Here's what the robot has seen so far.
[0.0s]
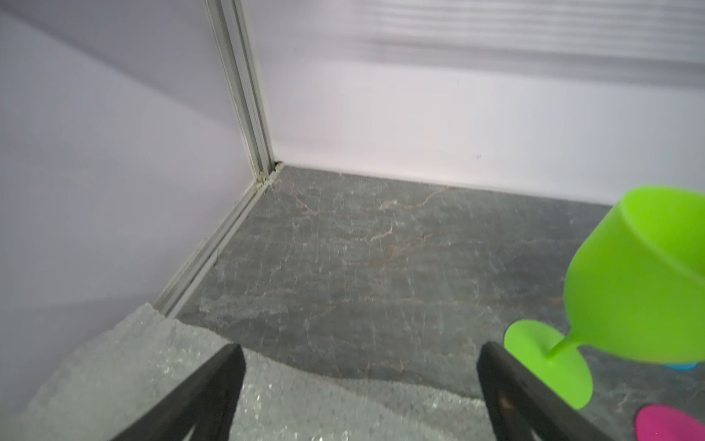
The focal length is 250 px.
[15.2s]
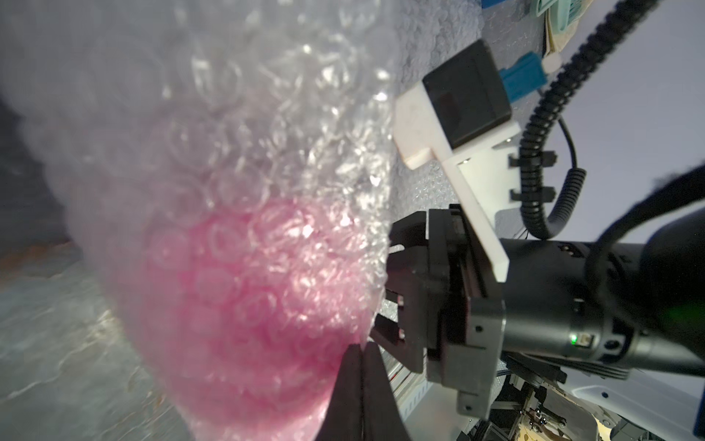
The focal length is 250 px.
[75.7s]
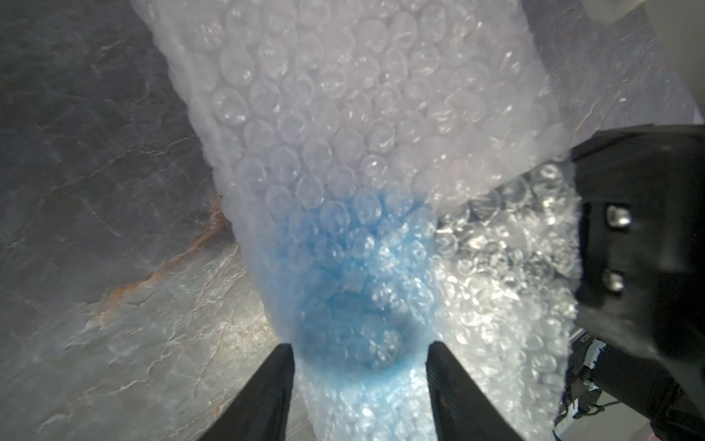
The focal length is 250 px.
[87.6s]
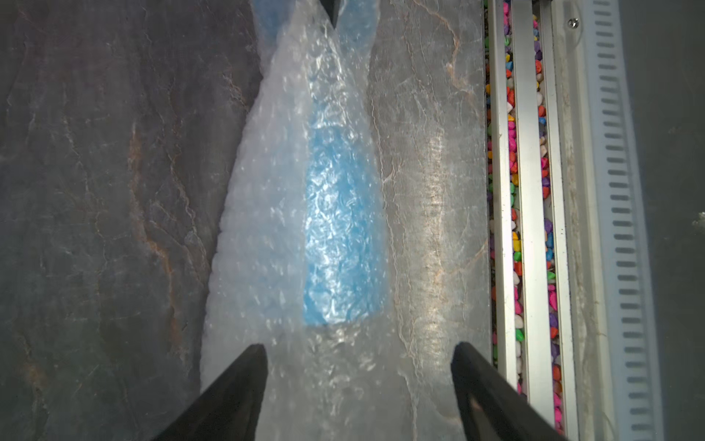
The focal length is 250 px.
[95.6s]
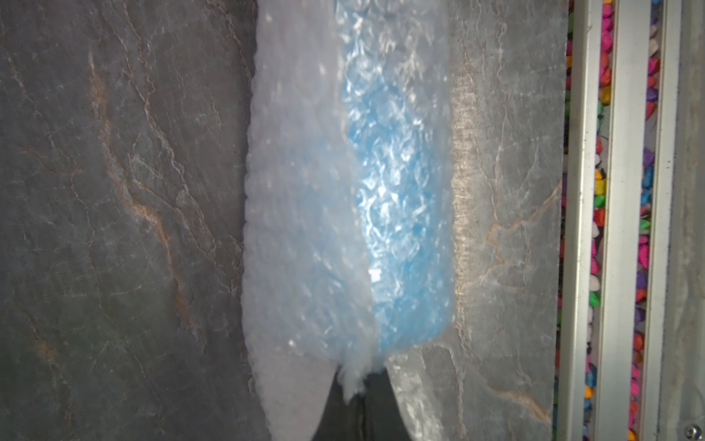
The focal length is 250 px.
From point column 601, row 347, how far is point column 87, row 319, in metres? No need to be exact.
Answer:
0.34 m.
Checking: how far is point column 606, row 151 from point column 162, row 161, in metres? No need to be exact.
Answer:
0.29 m.
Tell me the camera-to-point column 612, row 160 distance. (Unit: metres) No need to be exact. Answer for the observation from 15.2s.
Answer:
0.47 m.
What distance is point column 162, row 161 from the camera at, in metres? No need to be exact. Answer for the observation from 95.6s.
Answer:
0.16 m.
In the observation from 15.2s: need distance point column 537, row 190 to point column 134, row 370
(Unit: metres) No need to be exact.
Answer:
0.20 m.
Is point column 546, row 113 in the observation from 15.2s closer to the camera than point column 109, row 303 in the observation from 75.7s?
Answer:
Yes.
